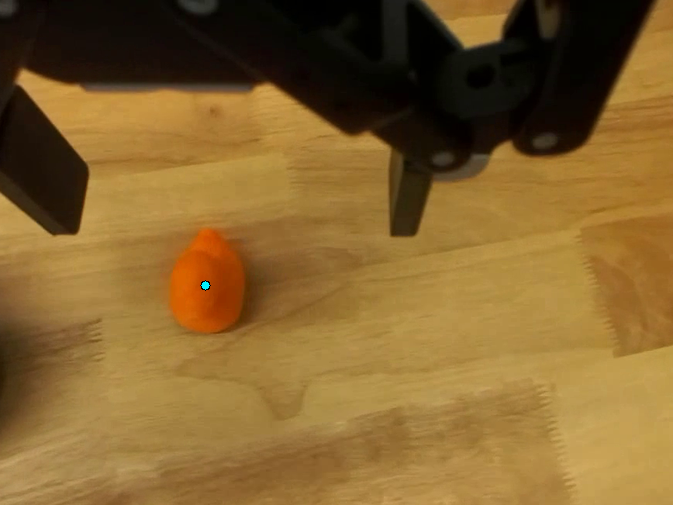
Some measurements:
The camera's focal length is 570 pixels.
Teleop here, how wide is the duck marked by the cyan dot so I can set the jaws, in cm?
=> 3.6 cm
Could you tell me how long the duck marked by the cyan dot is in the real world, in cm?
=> 5.1 cm
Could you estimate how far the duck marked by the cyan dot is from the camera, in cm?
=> 25.8 cm
